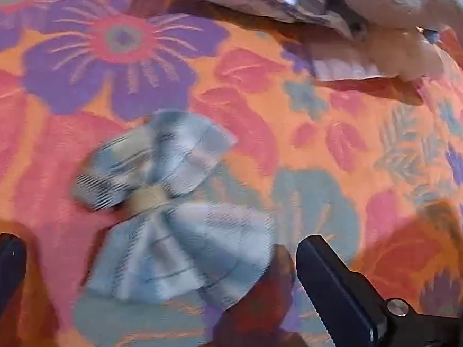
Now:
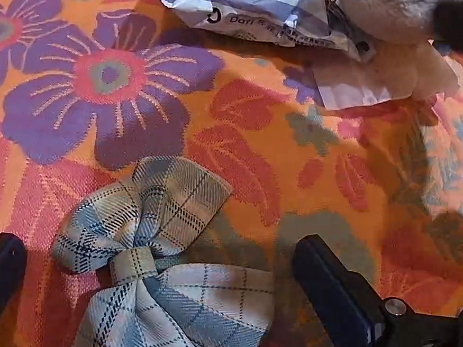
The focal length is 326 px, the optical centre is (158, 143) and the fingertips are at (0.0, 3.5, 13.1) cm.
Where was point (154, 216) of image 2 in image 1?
[166, 159]
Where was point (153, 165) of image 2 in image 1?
[165, 116]
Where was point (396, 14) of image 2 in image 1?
[387, 0]
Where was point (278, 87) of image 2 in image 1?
[276, 57]
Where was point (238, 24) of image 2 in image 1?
out of view
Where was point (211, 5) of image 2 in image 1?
out of view
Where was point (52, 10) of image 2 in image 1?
out of view
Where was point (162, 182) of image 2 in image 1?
[173, 130]
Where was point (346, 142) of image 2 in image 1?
[336, 111]
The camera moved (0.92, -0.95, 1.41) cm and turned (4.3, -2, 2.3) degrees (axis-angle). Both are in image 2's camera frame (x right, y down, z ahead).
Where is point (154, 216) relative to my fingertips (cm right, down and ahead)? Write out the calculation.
Same point in image 1: (166, 159)
Lens distortion: small
Corrected for the turn = (166, 159) rotated by (-4.3, 2, -2.3) degrees = (179, 183)
Shift in y = 183 - 216 = -33 px
Pixels from centre = 183 - 143 = 40 px
Depth = (focal length × move down - pixels from centre × move ahead) / shift = (326 × (-0.95) - 40 × 1.41) / (-33) = (-309.7 - 56.4) / (-33) = -366.1 / (-33) = 11.1 cm
Right of the camera = (x - centre x) × depth / focal length = (154 - 158) × 11.1 / 326 = -0.1 cm
Down from the camera = (y - centre y) × depth / focal length = (216 - 143) × 11.1 / 326 = 2.5 cm
From the fingertips = (right, down, depth) - fingertips = (-0.1, 2.5, 11.1) - (0.0, 3.5, 13.1) = (-0.1, -1.0, -2.0) cm
Would the fingertips close on that exact spot? maybe
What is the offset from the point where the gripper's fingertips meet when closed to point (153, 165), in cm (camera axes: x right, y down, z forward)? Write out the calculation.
Same point in image 1: (165, 116)
Lens distortion: small
Corrected for the turn = (165, 116) rotated by (-4.3, 2, -2.3) degrees = (176, 140)
Shift in y = 140 - 165 = -25 px
Pixels from centre = 140 - 143 = -3 px
Depth = (focal length × move down - pixels from centre × move ahead) / shift = (326 × (-0.95) - (-3) × 1.41) / (-25) = (-309.7 - (-4.23)) / (-25) = -305.47 / (-25) = 12.2 cm
Right of the camera = (x - centre x) × depth / focal length = (153 - 158) × 12.2 / 326 = -0.2 cm
Down from the camera = (y - centre y) × depth / focal length = (165 - 143) × 12.2 / 326 = 0.8 cm
From the fingertips = (right, down, depth) - fingertips = (-0.2, 0.8, 12.2) - (0.0, 3.5, 13.1) = (-0.2, -2.7, -0.9) cm
Would the fingertips close on that exact spot? no
